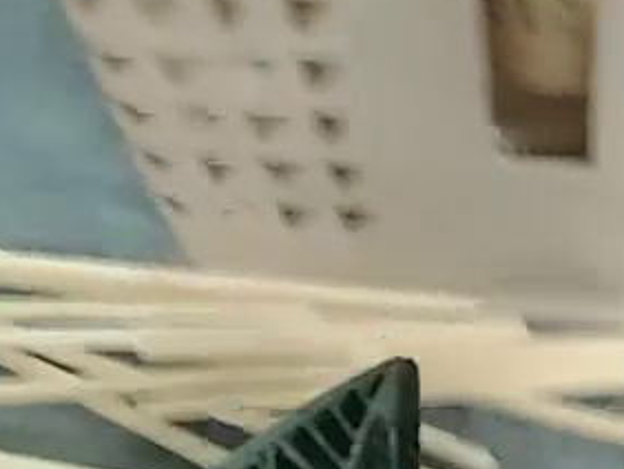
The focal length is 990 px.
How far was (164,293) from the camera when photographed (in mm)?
275

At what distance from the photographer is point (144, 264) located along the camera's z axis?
0.968 ft

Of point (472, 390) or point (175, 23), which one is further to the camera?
point (472, 390)

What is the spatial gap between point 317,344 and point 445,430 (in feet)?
0.128

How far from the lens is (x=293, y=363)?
252 mm

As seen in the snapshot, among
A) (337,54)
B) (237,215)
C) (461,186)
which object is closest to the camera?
(337,54)

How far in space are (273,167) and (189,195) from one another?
27 millimetres

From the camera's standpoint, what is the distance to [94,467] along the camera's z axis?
9.92 inches

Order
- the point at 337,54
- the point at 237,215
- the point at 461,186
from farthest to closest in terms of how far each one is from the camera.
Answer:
1. the point at 237,215
2. the point at 461,186
3. the point at 337,54

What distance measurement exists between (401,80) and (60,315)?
0.122 meters

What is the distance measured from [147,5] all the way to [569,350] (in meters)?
0.125

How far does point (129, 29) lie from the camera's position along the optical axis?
0.215m

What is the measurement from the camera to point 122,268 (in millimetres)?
282

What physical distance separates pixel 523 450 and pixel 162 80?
0.116 metres

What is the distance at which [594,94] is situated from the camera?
0.644 feet

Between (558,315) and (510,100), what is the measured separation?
0.215 ft

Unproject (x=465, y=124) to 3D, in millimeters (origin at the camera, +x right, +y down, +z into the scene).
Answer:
(33, -23, 211)

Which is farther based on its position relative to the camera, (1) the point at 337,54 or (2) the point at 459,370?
(2) the point at 459,370

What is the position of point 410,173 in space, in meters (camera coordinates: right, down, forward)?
(0.022, -0.014, 0.227)

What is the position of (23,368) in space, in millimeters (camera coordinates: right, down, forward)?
(-72, 34, 273)

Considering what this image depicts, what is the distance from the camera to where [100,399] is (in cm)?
26.0

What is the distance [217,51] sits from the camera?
21.4 cm

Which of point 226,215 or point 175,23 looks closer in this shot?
point 175,23
